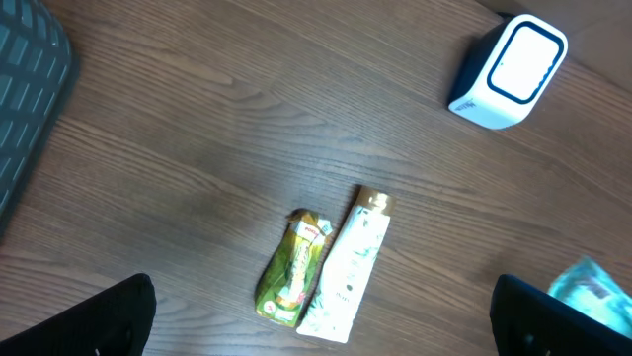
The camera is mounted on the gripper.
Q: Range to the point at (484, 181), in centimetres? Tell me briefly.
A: The point at (484, 181) sits 47.4 centimetres from the camera.
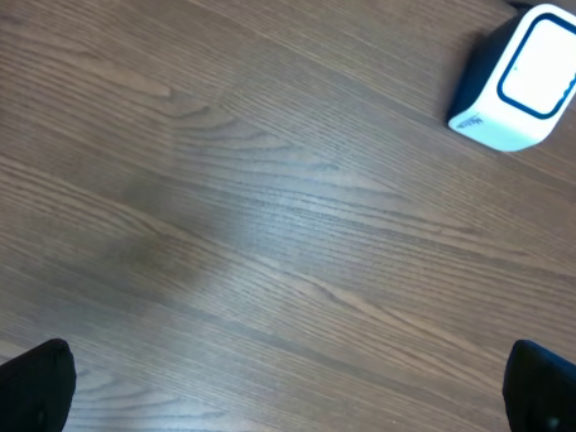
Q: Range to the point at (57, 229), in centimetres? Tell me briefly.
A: The point at (57, 229) sits 38.4 centimetres from the camera.
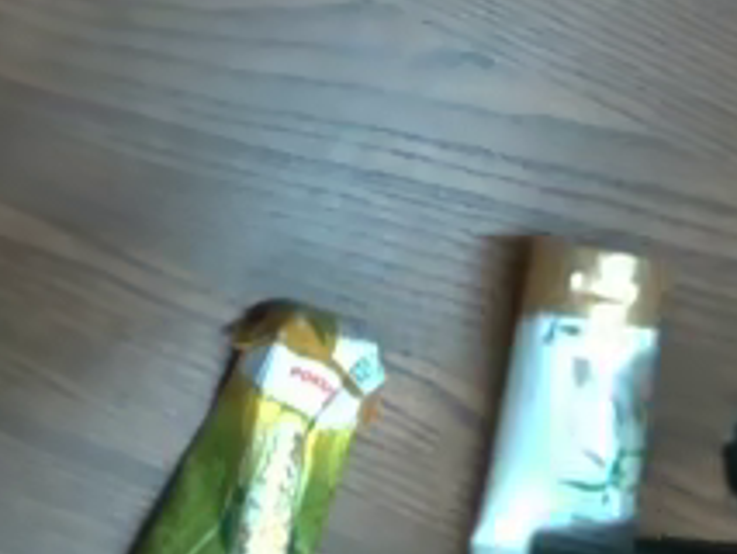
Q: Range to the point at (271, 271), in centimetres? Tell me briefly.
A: The point at (271, 271) sits 42.3 centimetres from the camera.
